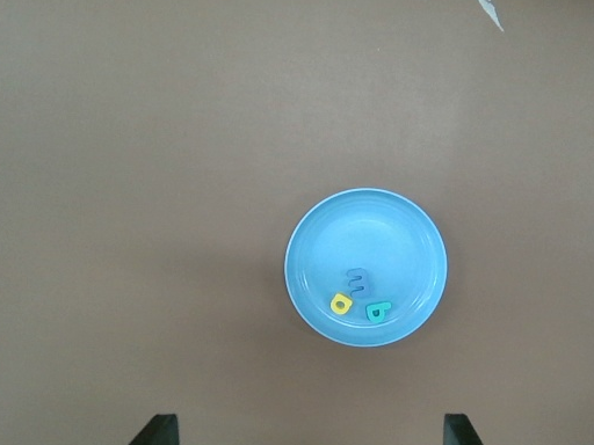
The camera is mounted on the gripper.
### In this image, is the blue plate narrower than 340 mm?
yes

